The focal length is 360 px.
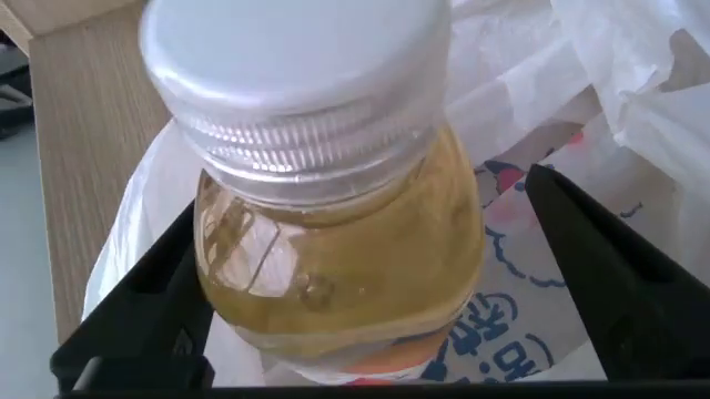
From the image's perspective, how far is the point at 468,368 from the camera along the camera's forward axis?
162 mm

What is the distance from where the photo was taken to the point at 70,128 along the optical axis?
0.906 ft

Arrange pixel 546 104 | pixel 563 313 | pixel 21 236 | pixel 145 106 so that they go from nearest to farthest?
pixel 563 313
pixel 546 104
pixel 145 106
pixel 21 236

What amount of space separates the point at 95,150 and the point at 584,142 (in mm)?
327

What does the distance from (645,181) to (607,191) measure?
0.059 feet

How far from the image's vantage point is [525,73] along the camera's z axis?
21.3 cm

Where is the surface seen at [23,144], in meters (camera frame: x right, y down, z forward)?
(-1.159, -0.186, 1.258)

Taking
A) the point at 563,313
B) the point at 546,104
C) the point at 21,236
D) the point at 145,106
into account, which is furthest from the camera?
the point at 21,236

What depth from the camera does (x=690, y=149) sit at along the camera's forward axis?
15.8 cm

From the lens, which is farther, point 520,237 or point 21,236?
point 21,236

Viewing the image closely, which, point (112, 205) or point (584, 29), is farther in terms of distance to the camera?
point (112, 205)

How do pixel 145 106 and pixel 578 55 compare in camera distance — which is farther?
pixel 145 106

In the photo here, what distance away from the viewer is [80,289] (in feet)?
0.665

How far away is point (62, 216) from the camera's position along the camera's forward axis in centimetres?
23.1

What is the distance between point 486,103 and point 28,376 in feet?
3.890

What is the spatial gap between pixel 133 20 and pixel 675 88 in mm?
429

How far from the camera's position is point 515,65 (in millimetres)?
216

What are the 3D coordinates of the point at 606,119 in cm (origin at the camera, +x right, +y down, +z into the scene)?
(14.2, -4.4, 20.3)

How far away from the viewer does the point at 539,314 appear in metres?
0.175

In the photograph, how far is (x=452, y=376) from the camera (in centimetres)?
16.2

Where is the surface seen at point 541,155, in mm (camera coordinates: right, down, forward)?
(112, -25, 216)

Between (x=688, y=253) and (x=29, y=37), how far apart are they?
21.41 inches

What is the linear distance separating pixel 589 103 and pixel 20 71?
5.139 feet
